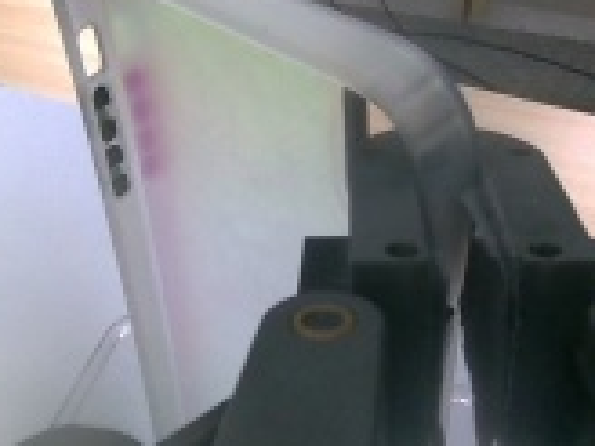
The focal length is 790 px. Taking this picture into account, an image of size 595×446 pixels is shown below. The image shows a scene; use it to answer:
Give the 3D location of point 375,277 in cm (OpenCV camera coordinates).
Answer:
(0.8, 0.5, 7.8)

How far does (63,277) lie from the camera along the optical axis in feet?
0.991

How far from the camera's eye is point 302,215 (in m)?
0.137

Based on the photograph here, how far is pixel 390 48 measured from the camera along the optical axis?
86 mm

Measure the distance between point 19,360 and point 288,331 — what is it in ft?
0.765

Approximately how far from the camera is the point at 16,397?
0.271m

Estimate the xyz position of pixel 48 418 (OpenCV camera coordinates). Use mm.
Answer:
(-78, 61, 266)

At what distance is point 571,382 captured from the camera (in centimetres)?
7.7

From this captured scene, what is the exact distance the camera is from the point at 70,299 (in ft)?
0.969

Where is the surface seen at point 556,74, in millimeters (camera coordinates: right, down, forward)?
(511, -293, 1494)

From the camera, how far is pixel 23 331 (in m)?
0.287

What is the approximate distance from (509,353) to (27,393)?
22.7 centimetres

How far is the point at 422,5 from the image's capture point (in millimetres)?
1619

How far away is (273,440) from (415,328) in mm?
26

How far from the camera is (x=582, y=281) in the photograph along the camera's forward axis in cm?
7.3

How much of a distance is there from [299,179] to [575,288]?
64mm
